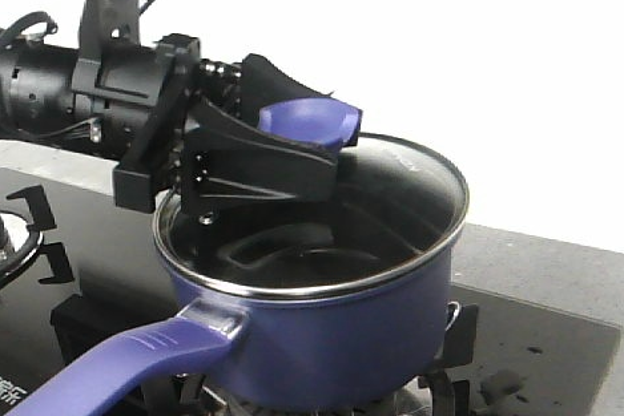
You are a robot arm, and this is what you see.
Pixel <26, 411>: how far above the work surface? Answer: Its height is 17.0 cm.
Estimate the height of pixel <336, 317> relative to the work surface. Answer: It's 13.1 cm up.
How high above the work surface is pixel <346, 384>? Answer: Its height is 8.6 cm.
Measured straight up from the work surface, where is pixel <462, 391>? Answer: It's 0.0 cm up.
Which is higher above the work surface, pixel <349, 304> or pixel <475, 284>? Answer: It's pixel <349, 304>.
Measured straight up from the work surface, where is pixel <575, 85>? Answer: It's 14.2 cm up.
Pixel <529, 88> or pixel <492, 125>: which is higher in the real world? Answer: Pixel <529, 88> is higher.
